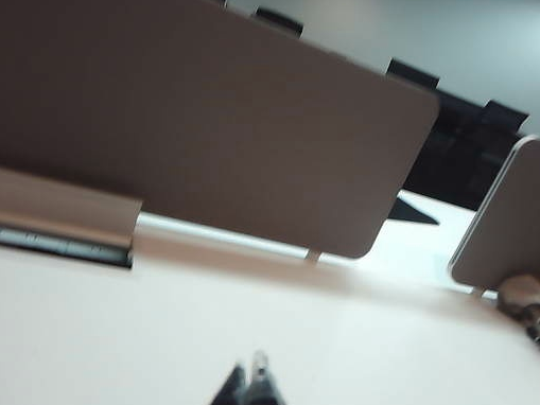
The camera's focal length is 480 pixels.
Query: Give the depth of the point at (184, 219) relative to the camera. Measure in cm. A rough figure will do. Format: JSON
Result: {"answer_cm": 76}
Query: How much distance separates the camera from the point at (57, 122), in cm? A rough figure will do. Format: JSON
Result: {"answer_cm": 65}
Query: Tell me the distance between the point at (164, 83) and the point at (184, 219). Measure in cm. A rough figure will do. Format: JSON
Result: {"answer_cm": 22}
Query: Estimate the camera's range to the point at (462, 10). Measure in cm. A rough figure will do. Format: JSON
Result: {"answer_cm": 477}
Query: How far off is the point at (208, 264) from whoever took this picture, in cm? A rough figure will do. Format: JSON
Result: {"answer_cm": 72}
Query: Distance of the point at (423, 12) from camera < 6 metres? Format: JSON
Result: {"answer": true}
